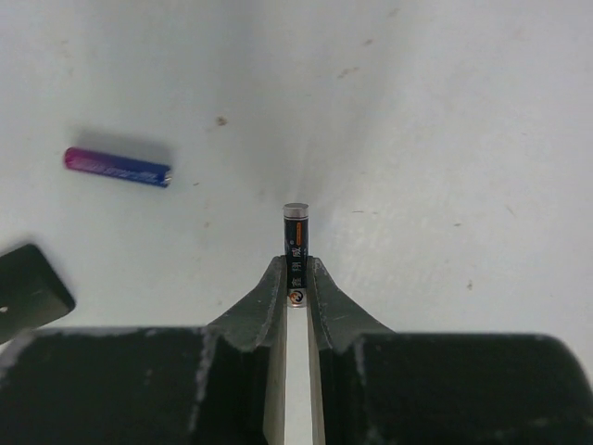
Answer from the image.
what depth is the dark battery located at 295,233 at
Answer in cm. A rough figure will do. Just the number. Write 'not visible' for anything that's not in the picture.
14
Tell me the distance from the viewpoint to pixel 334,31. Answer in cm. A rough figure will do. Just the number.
15
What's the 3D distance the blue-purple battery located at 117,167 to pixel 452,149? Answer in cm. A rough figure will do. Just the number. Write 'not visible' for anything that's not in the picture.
15
